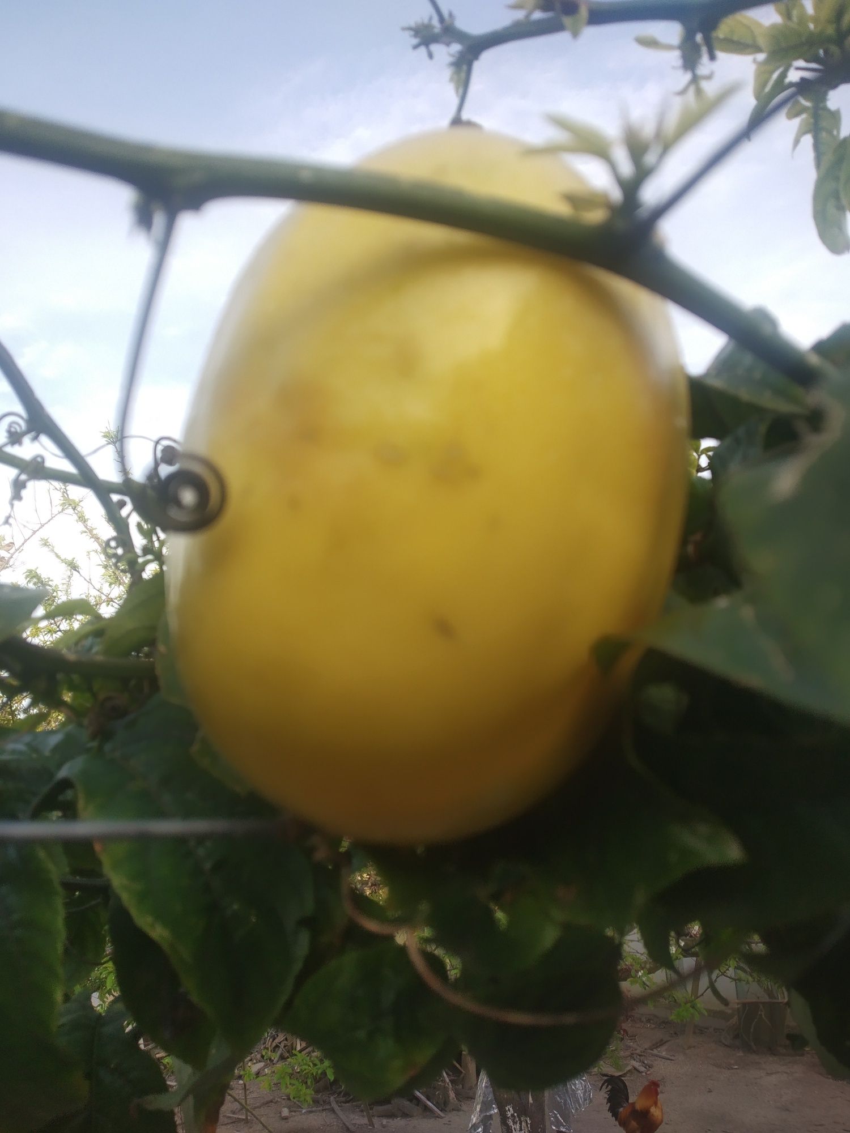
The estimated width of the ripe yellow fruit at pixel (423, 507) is 60 mm.
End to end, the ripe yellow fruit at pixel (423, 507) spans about 86 mm.
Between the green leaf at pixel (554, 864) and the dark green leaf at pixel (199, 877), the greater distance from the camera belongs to the dark green leaf.
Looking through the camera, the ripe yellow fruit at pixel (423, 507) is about 141 mm away.
